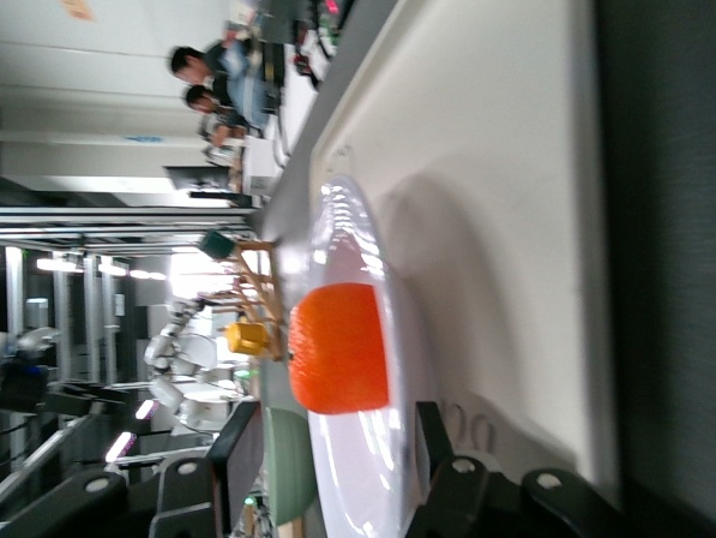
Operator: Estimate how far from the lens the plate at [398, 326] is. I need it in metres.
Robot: 0.166
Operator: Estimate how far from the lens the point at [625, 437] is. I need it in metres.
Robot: 0.107
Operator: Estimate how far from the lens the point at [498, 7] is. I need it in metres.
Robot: 0.150
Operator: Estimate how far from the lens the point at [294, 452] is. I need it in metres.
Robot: 0.510
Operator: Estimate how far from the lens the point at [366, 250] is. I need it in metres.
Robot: 0.192
